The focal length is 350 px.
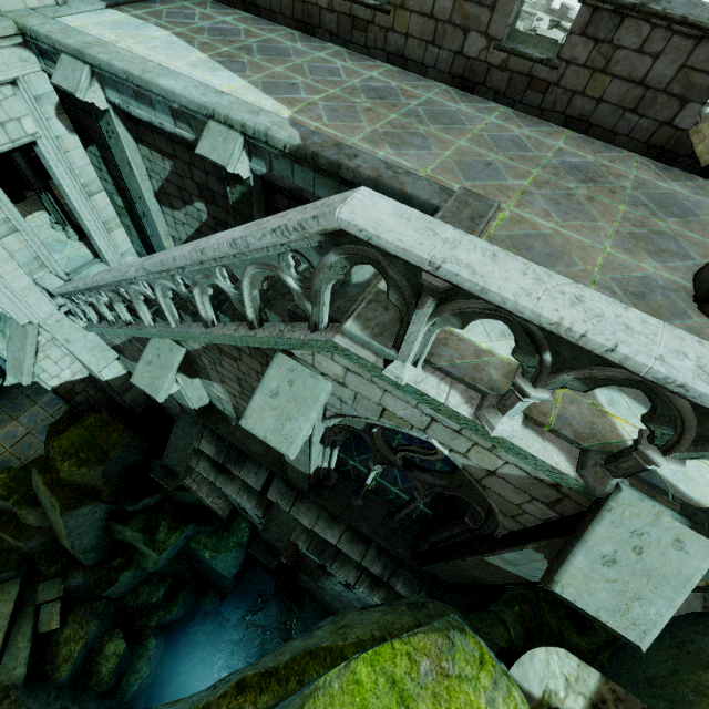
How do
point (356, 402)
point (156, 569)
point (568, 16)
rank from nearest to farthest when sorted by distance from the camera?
point (356, 402)
point (156, 569)
point (568, 16)

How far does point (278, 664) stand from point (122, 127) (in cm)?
896

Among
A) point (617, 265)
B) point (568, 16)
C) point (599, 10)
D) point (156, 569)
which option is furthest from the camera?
point (568, 16)

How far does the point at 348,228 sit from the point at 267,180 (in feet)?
14.4

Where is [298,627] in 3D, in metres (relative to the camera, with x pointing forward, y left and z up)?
(18.25, 2.88, -14.06)

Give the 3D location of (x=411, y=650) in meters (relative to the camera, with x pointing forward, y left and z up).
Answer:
(2.68, -0.43, -2.24)

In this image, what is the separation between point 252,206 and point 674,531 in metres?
6.80

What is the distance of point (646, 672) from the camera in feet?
11.5

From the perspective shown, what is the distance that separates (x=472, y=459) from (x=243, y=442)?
5.83m

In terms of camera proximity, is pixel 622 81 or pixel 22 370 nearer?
pixel 622 81

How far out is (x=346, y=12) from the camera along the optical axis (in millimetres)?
6844

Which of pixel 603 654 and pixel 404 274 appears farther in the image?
pixel 603 654

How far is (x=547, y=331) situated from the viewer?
2057 mm

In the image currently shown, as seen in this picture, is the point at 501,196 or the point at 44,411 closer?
the point at 501,196

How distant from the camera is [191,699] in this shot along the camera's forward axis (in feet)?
11.1

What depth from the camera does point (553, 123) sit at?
6355 millimetres

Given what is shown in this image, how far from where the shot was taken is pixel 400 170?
186 inches

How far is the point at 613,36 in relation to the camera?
5277mm

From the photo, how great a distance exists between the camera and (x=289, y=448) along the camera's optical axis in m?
3.93

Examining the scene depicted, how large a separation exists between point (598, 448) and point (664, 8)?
6343mm

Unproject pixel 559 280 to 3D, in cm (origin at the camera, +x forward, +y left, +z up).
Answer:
(202, -117, 42)

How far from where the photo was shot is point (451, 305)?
2328mm

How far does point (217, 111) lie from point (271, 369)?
13.0 feet
